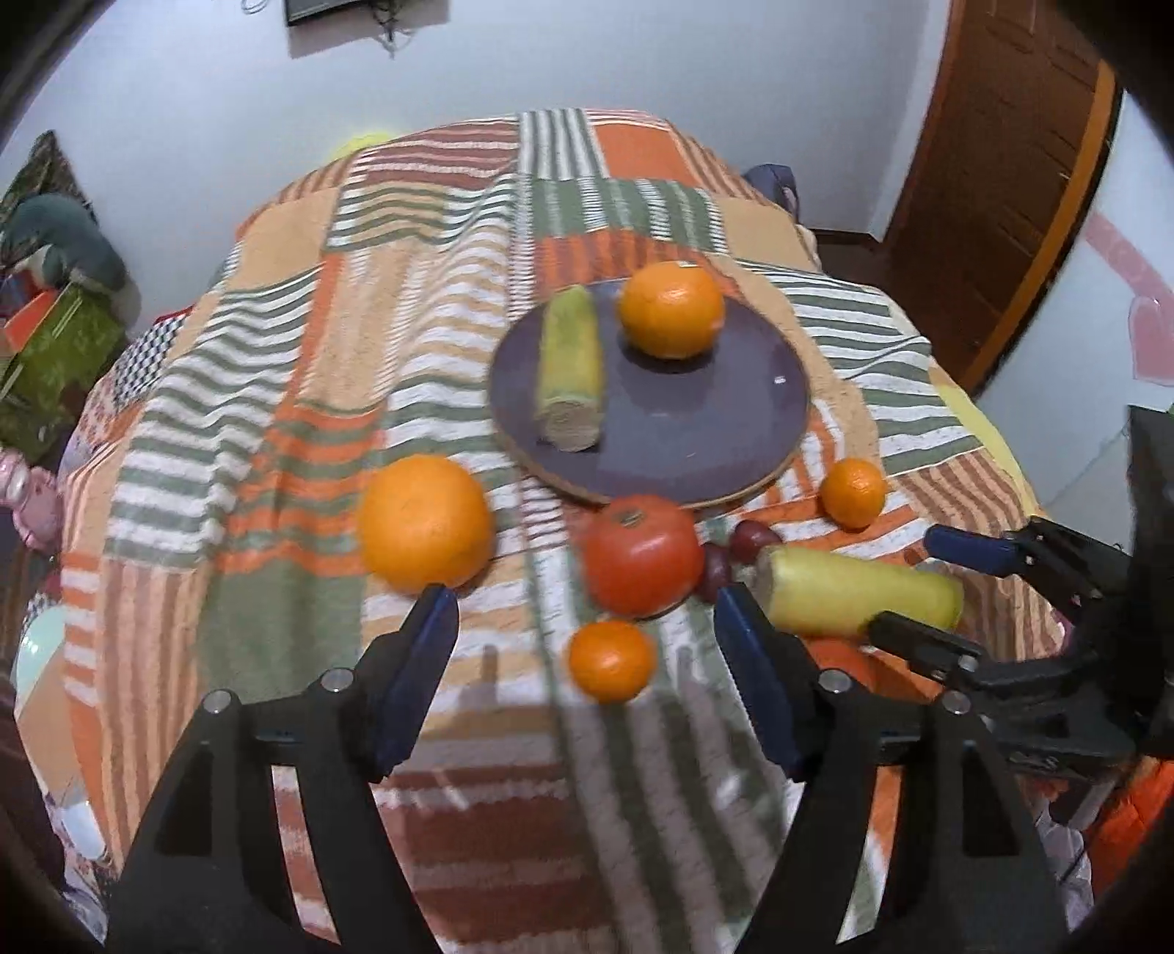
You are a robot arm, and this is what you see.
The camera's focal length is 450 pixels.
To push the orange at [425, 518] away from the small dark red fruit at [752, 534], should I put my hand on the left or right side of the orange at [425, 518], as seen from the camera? right
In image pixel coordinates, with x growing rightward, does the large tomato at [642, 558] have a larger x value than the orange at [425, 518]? yes
